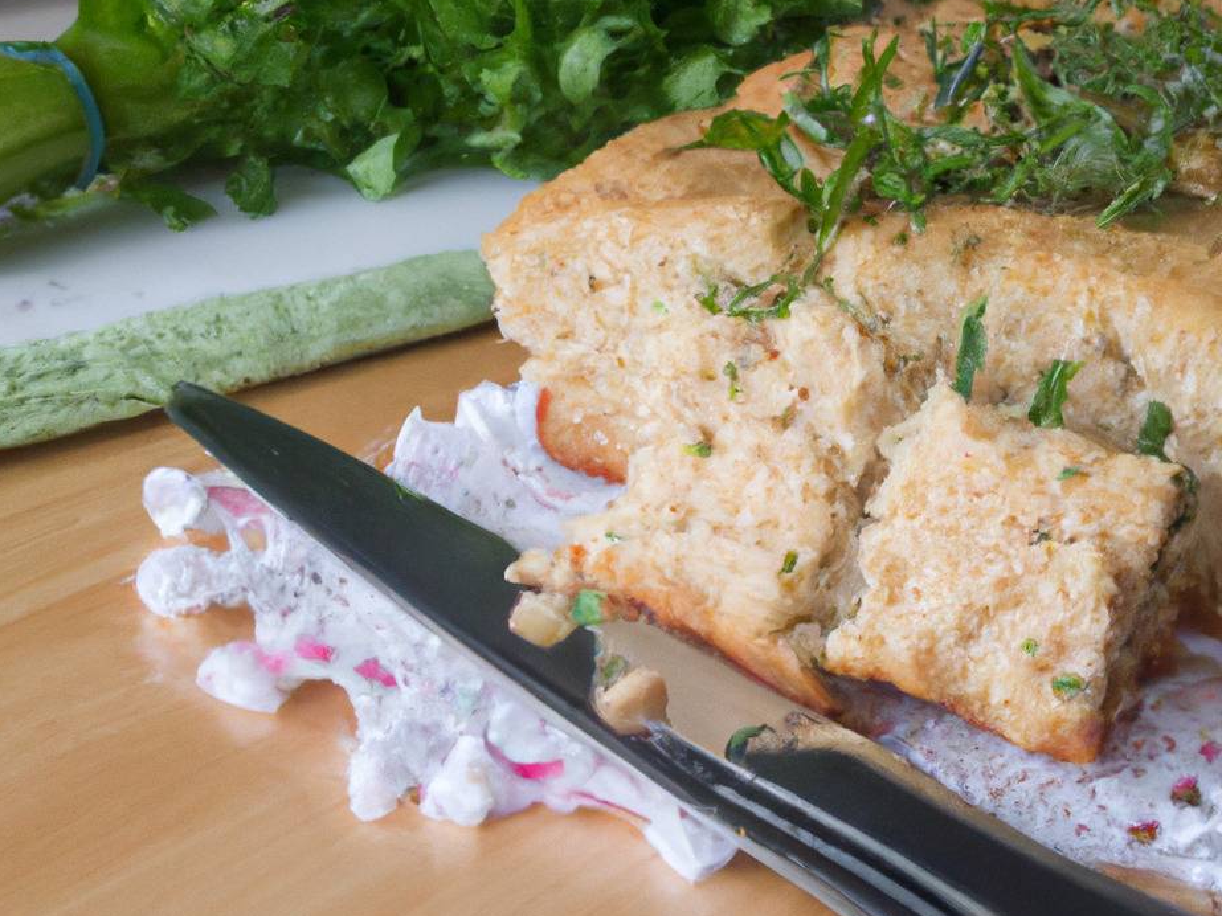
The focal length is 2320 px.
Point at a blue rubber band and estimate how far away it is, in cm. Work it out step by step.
Location: (78, 91)
Edge pixels: (37, 44), (101, 164)
Span in the image = sqrt((101 - 37)**2 + (164 - 44)**2) = 136 px
True span ~ 3.0 cm
Distance = focal length * true span / span in the image = 2320 * 3.0 / 136 = 51.2 cm
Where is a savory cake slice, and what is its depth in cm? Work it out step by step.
Location: (747, 483)
Edge pixels: (698, 634), (808, 297)
Span in the image = sqrt((808 - 698)**2 + (634 - 297)**2) = 354 px
True span ~ 5.4 cm
Distance = focal length * true span / span in the image = 2320 * 5.4 / 354 = 35.4 cm
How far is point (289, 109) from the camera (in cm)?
51.7
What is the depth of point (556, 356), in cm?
40.4
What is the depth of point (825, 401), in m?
0.349
